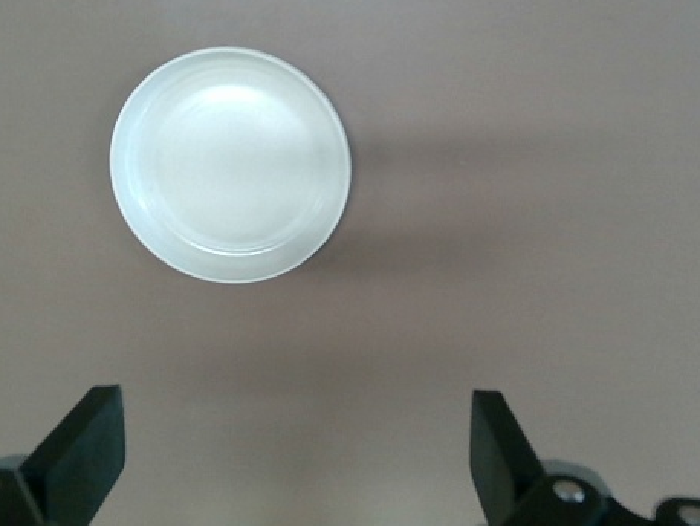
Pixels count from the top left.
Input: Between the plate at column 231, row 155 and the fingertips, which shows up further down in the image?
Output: In the image, the fingertips appear further down.
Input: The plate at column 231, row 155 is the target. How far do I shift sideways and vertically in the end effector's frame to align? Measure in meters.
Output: The gripper should go 0.079 m to the left and 0.047 m up.
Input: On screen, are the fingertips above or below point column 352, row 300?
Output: The fingertips appear below point column 352, row 300 in the picture.
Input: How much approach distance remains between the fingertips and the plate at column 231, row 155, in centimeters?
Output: Approx. 34.8 cm.
